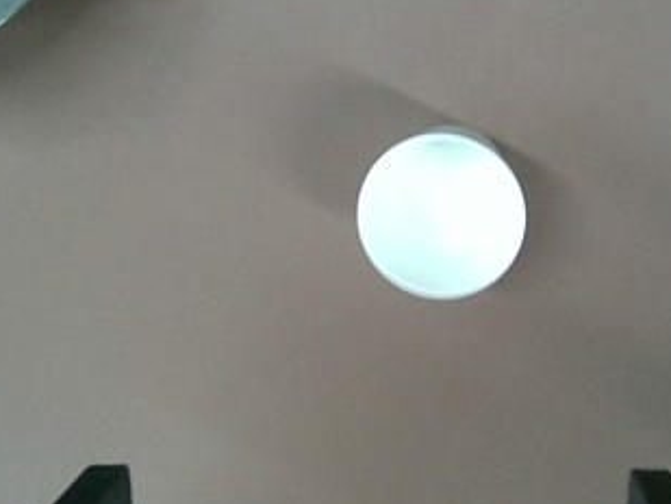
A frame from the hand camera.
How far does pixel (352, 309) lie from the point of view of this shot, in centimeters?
Approximately 49.6 centimeters.
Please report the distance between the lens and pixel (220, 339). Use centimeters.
Approximately 51.9 centimeters.
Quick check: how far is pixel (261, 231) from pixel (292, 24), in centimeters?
Approximately 11.8 centimeters.
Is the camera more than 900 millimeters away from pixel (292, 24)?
No.
